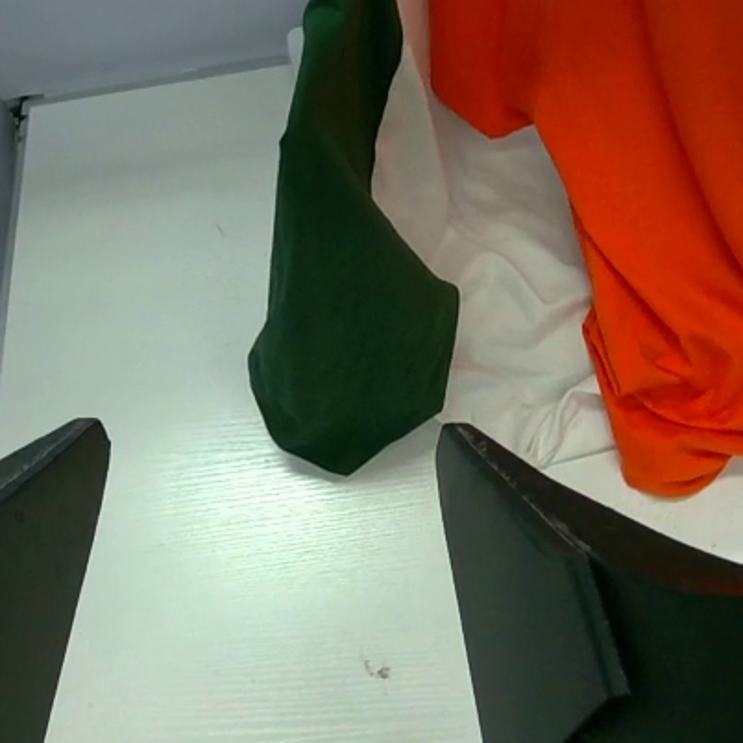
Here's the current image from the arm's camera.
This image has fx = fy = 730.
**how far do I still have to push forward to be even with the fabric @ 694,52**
307 millimeters

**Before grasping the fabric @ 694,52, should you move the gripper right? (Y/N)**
Y

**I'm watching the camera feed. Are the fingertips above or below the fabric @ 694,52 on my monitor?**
below

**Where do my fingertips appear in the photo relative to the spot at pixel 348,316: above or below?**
below

